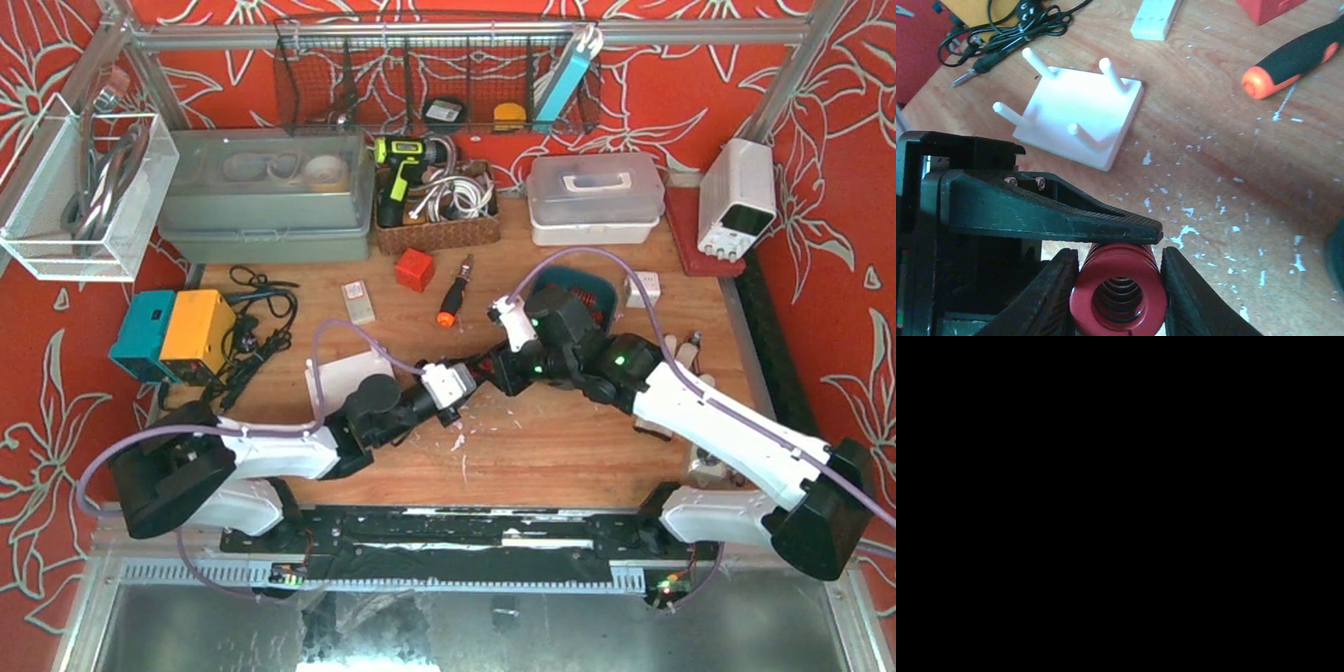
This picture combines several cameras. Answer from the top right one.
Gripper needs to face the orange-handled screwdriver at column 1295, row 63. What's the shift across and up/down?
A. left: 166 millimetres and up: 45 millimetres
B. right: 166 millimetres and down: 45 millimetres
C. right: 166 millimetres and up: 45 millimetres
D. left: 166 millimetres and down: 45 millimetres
C. right: 166 millimetres and up: 45 millimetres
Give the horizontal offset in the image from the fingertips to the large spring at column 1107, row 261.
left: 4 millimetres
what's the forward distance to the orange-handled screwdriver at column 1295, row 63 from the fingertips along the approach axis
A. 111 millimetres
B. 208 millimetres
B. 208 millimetres
